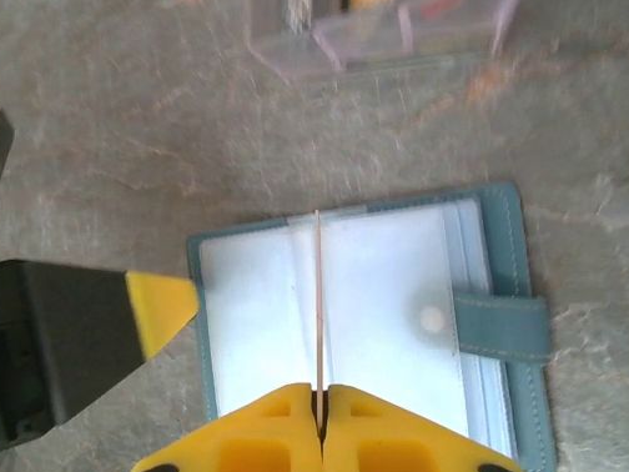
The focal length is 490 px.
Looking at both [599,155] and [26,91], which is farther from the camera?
[26,91]

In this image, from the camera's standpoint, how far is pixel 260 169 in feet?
0.764

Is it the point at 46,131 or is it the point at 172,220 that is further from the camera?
the point at 46,131

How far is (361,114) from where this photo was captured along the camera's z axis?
0.201 m

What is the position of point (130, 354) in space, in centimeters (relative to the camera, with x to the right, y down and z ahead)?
(-6.9, 4.4, 18.6)

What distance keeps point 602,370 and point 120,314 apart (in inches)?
6.71

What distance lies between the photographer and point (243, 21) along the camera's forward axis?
23.3cm

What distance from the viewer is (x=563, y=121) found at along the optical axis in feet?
0.523

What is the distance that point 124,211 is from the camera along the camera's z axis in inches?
11.53

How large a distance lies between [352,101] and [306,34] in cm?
5.1

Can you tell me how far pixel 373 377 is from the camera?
19.3 centimetres

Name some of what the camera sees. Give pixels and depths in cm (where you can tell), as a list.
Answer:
- card holder [508,242]: 16.8 cm
- thin tan plastic credit card [318,292]

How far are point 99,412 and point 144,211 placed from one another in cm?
14.1

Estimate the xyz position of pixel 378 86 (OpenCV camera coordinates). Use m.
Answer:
(0.026, -0.060, 0.196)

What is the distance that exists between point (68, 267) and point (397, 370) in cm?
12.7

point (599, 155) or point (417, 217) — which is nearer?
point (599, 155)

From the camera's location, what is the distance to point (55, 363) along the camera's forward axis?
172mm

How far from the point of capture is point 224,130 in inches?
9.61
